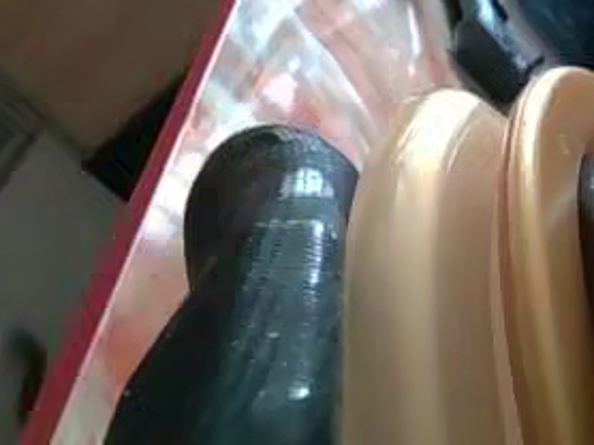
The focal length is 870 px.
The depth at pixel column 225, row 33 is 37.1 centimeters.
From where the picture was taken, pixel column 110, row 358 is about 23.5 centimeters away.
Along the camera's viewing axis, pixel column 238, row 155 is 10.6 centimeters out.
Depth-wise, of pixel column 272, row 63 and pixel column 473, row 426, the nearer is pixel column 473, row 426.
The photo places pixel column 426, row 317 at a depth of 7.5 centimeters.
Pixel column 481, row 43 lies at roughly 66.2 centimeters from the camera.
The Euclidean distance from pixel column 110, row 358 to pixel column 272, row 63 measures 19.6 centimeters.
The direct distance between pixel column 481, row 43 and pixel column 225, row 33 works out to 34.5 centimeters.
